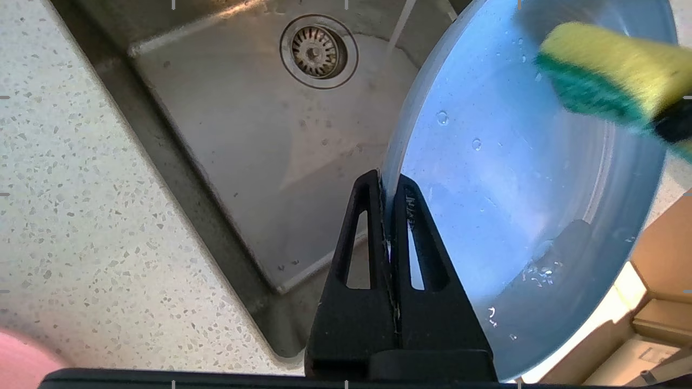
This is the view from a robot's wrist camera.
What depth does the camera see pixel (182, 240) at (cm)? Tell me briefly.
About 24 cm.
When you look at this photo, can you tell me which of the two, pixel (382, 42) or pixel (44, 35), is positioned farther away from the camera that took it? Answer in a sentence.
The farther one is pixel (382, 42).
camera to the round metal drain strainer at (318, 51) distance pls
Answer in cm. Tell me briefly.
52 cm or so.
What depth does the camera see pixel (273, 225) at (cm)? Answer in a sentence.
It's roughly 47 cm from the lens.
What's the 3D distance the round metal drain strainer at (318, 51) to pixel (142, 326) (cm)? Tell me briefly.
approx 43 cm
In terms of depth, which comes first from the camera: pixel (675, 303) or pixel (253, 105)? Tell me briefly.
Going with pixel (253, 105).
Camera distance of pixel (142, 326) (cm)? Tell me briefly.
23 cm from the camera.
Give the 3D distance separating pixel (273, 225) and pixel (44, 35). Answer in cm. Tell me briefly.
Best guess: 29 cm.
